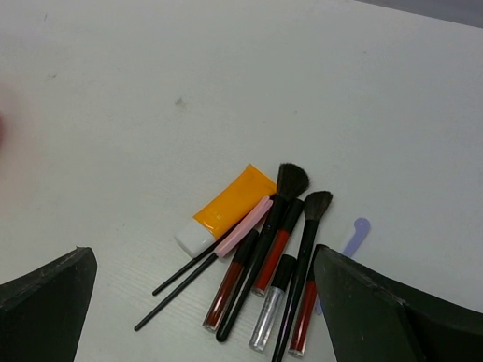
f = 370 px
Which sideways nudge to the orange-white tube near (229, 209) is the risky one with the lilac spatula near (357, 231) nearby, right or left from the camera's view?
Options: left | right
right
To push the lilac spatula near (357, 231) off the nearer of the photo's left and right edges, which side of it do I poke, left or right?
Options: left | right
left
